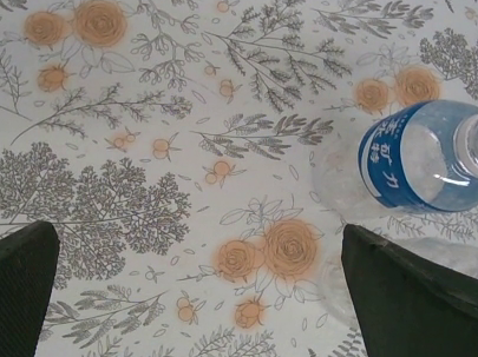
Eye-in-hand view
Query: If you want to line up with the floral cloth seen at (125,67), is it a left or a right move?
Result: Left
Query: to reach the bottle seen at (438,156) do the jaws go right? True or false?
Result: True
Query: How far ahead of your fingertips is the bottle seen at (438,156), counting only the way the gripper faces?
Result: About 7.7 centimetres
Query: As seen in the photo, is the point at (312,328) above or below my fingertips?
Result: Below
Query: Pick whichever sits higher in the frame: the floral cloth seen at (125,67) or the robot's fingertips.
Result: The floral cloth seen at (125,67)
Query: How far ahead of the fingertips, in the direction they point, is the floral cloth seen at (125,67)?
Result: About 20.1 centimetres
